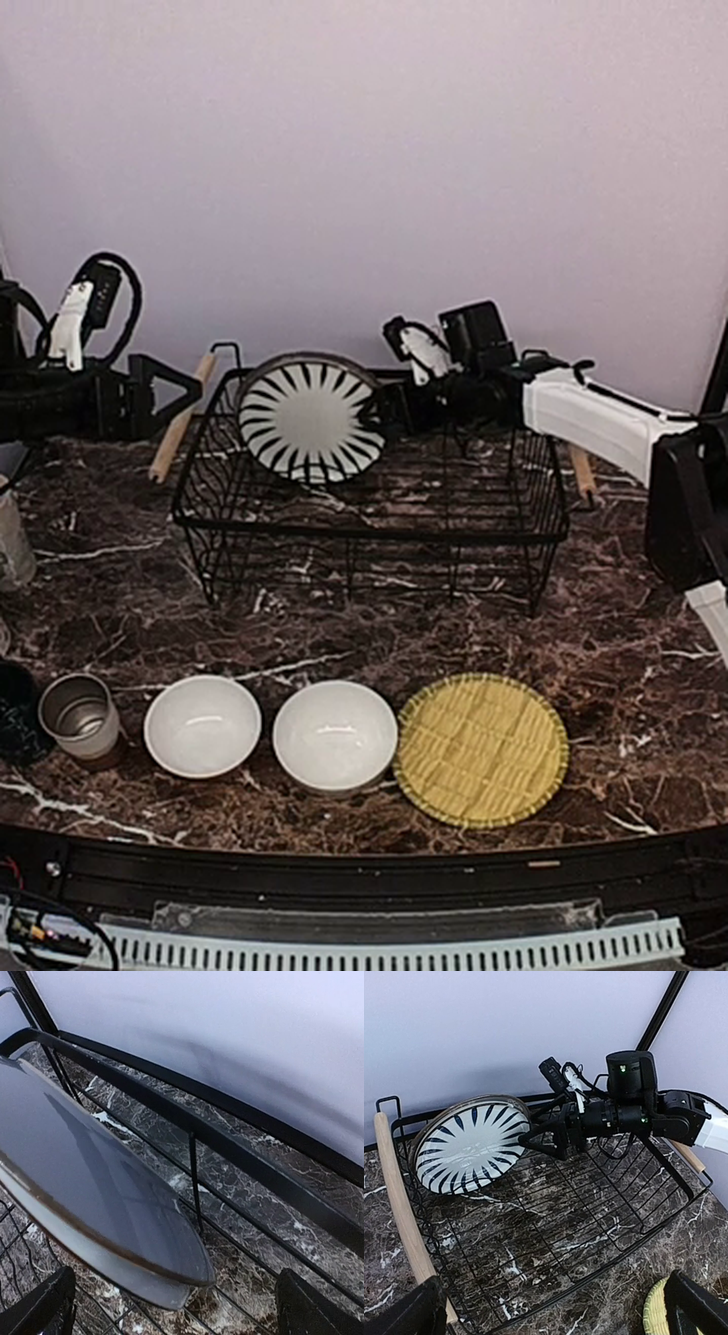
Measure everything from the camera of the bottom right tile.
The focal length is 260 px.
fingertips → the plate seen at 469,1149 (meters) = 0.34
